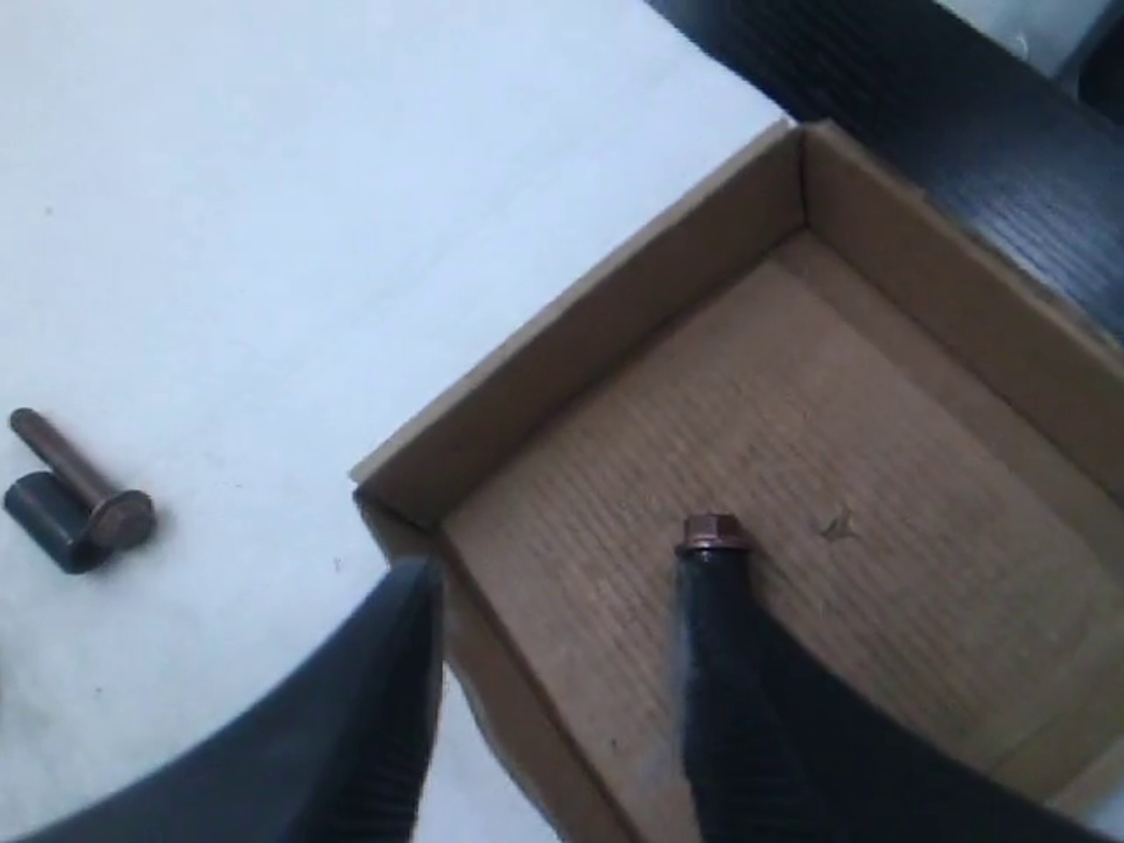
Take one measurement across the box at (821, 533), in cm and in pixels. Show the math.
True span: about 17.0 cm
Edge pixels: (514, 776), (1087, 325)
Span in pixels = sqrt((1087 - 514)^2 + (776 - 325)^2) = 729 px
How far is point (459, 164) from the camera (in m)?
0.312
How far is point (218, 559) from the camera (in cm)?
27.7
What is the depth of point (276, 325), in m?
0.306
